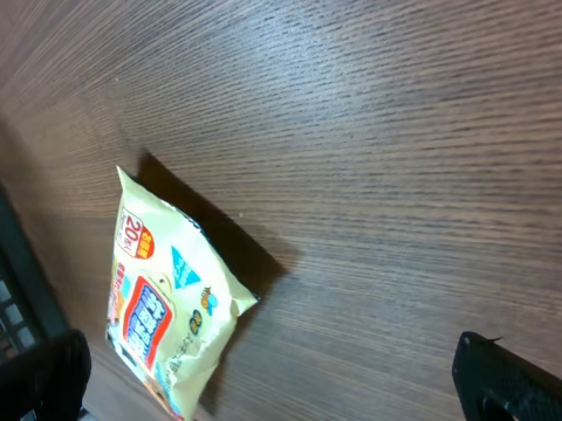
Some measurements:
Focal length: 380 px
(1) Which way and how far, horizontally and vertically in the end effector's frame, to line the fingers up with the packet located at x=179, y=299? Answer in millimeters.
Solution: Left 62 mm; down 89 mm
